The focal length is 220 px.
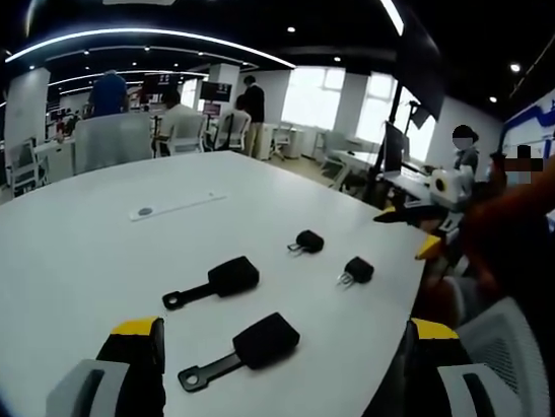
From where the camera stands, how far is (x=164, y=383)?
15.7cm

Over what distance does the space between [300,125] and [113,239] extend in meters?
5.46

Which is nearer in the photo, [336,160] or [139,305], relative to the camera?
[139,305]

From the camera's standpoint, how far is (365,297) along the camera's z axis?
1.119 feet

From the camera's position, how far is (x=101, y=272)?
27.3 centimetres

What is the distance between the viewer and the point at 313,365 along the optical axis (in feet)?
0.71

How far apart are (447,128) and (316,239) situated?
4.59 meters

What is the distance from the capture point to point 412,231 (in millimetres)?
636

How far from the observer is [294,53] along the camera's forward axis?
4.33m

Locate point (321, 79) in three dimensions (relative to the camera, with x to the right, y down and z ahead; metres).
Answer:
(1.103, -3.338, 4.751)

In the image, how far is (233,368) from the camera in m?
0.20

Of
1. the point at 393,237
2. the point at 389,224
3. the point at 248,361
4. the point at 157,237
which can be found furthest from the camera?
the point at 389,224

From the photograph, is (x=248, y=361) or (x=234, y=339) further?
(x=234, y=339)

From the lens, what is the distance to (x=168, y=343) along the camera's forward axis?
0.21 meters

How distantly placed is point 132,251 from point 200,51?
6.01 meters

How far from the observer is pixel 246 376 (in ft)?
0.63

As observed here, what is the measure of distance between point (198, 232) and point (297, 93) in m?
5.81

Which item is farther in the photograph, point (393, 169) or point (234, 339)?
point (393, 169)

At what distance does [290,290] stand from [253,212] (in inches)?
11.09

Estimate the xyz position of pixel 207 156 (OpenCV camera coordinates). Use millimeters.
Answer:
(-367, -273, 1064)

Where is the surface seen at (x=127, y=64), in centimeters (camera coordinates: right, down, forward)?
(-440.0, -426.3, 404.3)

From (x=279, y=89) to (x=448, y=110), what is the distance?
14.790ft

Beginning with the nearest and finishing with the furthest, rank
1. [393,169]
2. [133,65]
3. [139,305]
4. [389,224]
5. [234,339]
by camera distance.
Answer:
1. [234,339]
2. [139,305]
3. [389,224]
4. [393,169]
5. [133,65]
